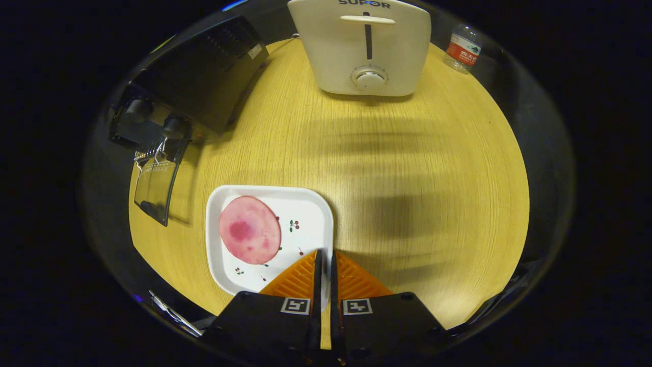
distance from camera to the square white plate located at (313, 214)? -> about 15.8 cm
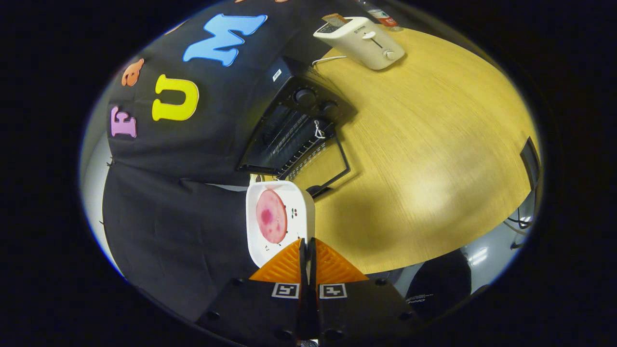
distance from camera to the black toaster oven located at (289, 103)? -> about 24.9 cm
